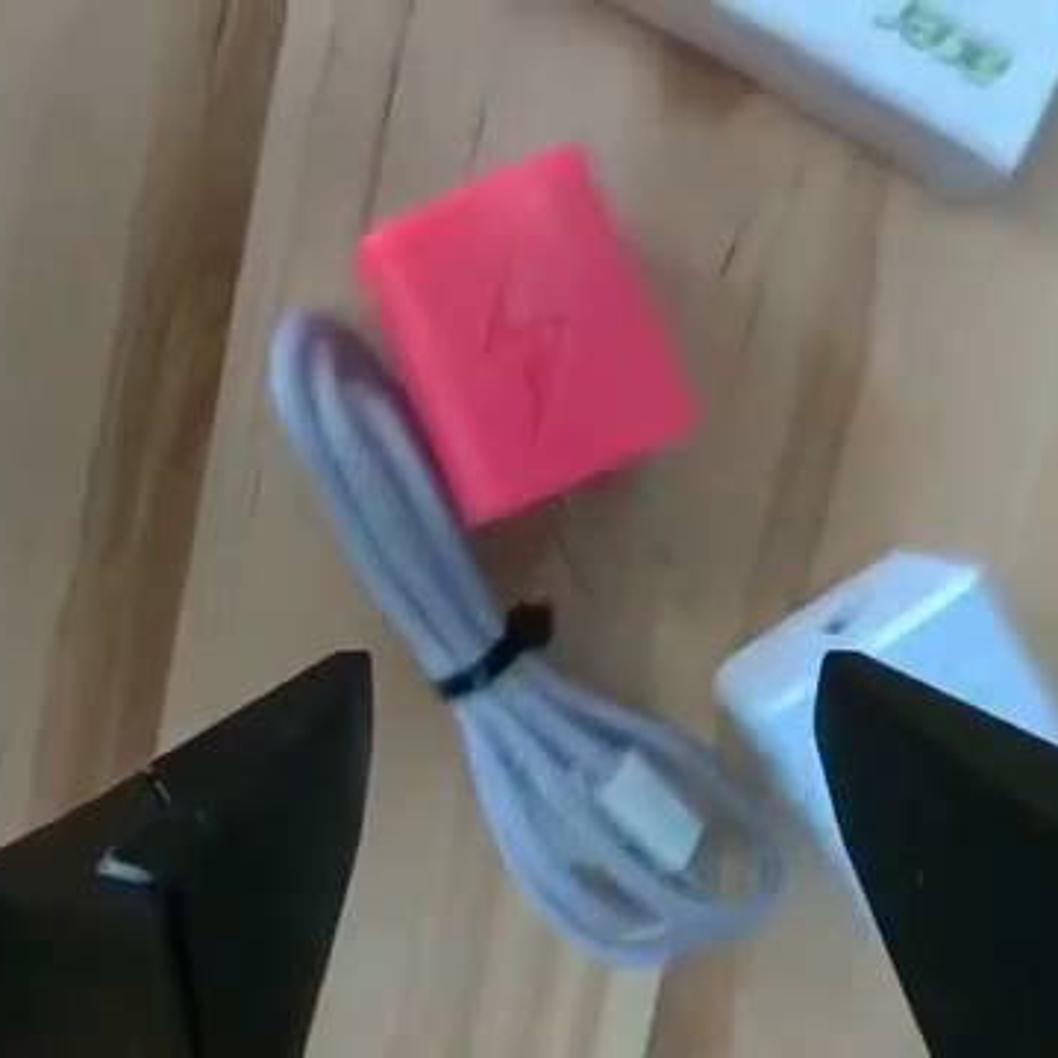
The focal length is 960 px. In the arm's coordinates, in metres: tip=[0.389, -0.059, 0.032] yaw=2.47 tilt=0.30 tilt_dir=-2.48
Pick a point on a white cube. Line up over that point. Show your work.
White cube: at (965, 648)
Going straight down, the gripper lands at: (573, 637)
Error right in the picture ≈ 0.052 m
Error up in the picture ≈ 0.003 m
Picture right, in the arm's axes = (cos(yaw), sin(yaw)) = (cos(2.47), sin(2.47)) = (-0.783, 0.622)
Picture up, in the arm's axes = (-sin(yaw), cos(yaw)) = (-0.622, -0.783)
Move = error right * picture right + error up * picture up = 0.052 * (-0.783, 0.622) + 0.003 * (-0.622, -0.783) = (-0.043, 0.030) m
Target = tip + move = (0.389, -0.059) + (-0.043, 0.030) = (0.346, -0.029) m
Distance to move = sqrt((-0.043)^2 + 0.030^2) = 0.052 m
Lined up before the move (within 0.02 m)? 0.052 >= 0.02, so no
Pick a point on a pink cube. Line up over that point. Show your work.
Pink cube: at (524, 339)
Going straight down, the gripper lands at: (573, 637)
Error right in the picture ≈ -0.010 m
Error up in the picture ≈ 0.043 m
Picture right, in the arm's axes = (cos(yaw), sin(yaw)) = (cos(2.47), sin(2.47)) = (-0.783, 0.622)
Picture up, in the arm's axes = (-sin(yaw), cos(yaw)) = (-0.622, -0.783)
Move = error right * picture right + error up * picture up = -0.010 * (-0.783, 0.622) + 0.043 * (-0.622, -0.783) = (-0.019, -0.040) m
Target = tip + move = (0.389, -0.059) + (-0.019, -0.040) = (0.370, -0.099) m
Distance to move = sqrt((-0.019)^2 + (-0.040)^2) = 0.044 m
Lined up before the move (within 0.02 m)? 0.044 >= 0.02, so no
